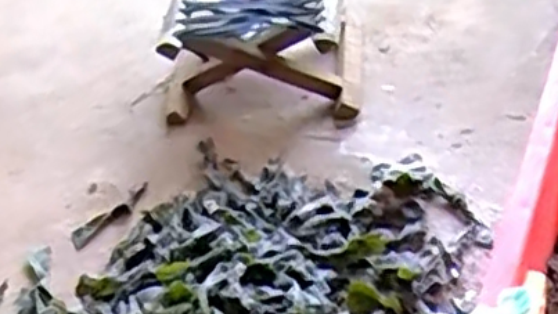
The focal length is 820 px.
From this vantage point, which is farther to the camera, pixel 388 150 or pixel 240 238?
pixel 388 150

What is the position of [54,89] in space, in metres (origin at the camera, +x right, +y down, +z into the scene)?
(-0.327, -0.099, 1.195)

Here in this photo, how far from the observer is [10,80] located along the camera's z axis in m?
1.22

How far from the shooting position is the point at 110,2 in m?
1.39

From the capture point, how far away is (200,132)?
1087 millimetres

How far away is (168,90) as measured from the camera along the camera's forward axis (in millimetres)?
1151

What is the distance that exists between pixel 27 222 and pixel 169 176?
178mm

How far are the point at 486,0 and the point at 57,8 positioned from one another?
0.71 metres

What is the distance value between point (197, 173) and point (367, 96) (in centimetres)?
25.9

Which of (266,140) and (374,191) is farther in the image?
(266,140)

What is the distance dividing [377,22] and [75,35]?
46.8 centimetres

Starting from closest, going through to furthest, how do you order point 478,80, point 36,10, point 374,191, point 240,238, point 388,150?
point 240,238
point 374,191
point 388,150
point 478,80
point 36,10

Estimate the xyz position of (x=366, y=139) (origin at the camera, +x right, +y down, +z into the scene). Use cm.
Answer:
(11.0, -2.3, 104.5)

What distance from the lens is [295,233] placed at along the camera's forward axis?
2.806 feet

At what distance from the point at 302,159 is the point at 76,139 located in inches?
12.90

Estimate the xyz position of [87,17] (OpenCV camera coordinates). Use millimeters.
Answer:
(-311, -228, 1333)

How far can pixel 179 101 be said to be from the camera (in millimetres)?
1122

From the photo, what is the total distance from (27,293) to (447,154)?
0.52 metres

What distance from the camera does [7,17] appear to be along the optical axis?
140.0 centimetres

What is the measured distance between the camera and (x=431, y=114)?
1.06 metres

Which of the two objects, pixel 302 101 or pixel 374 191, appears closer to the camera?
pixel 374 191

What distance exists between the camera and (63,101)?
46.54 inches

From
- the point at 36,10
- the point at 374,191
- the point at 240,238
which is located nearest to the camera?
the point at 240,238
